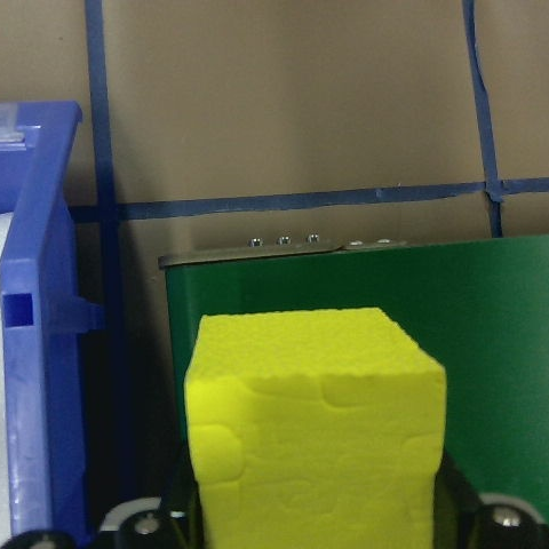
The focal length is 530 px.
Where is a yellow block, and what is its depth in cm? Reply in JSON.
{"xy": [316, 406], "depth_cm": 12.9}
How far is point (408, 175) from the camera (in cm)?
33.5
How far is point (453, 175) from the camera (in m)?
0.34
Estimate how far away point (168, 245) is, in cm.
30.9
